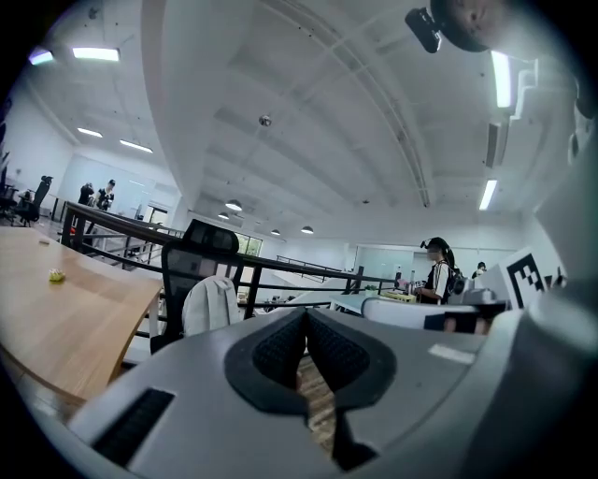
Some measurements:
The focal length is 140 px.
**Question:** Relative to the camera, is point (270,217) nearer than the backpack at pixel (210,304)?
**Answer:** nope

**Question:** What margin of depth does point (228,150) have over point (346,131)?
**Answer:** 0.93 meters

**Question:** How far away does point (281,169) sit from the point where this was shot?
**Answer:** 3.88 meters

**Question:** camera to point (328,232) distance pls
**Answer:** 6.25 meters

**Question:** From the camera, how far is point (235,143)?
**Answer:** 3.01 meters

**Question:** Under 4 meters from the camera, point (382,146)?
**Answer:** yep

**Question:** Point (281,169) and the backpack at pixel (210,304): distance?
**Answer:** 4.08 meters

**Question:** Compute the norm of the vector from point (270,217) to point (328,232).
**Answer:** 2.90 meters

